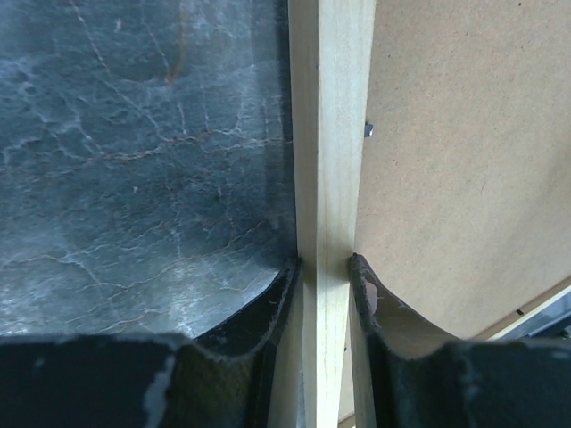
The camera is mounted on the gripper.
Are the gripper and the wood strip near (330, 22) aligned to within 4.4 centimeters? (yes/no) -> No.
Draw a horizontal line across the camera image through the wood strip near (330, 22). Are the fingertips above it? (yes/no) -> No.
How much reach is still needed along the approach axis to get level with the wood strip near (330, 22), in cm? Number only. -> 0.9
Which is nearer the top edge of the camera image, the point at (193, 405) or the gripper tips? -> The gripper tips.
